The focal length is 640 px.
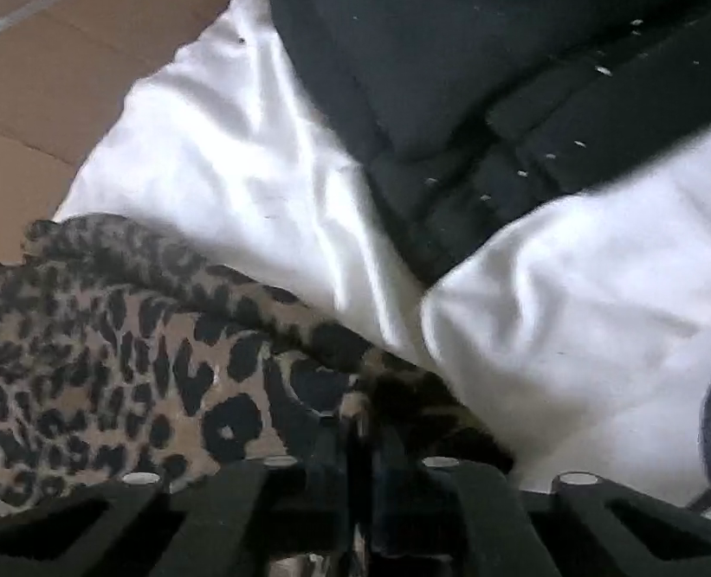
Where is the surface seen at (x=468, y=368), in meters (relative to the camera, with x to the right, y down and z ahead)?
(0.030, 0.021, 0.170)

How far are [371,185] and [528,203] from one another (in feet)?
0.19

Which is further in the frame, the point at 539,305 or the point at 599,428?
the point at 539,305

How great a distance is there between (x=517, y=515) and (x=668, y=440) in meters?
0.06

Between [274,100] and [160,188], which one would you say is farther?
[160,188]

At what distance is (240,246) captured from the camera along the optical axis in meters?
0.27

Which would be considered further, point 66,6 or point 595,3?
point 66,6

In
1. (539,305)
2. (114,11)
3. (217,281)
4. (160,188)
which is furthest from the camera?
(114,11)

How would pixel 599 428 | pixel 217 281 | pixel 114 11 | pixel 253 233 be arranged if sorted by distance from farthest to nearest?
pixel 114 11 → pixel 253 233 → pixel 217 281 → pixel 599 428

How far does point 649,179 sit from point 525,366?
2.30 inches

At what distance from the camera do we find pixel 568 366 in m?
0.16

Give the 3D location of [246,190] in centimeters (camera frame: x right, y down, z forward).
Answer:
(-4.8, -4.2, 27.6)

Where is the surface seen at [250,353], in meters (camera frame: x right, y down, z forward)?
(-0.031, 0.019, 0.188)

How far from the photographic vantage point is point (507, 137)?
165 millimetres

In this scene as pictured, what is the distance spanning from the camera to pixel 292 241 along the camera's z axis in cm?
24.2

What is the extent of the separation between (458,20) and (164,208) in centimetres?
20.2

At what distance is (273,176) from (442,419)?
146 millimetres

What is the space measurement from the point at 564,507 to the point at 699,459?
0.05 m

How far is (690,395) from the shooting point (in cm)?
12.3

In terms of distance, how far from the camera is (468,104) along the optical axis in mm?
169

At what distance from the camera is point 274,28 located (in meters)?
0.28

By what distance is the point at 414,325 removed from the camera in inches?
7.24

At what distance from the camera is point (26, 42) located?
38.9cm
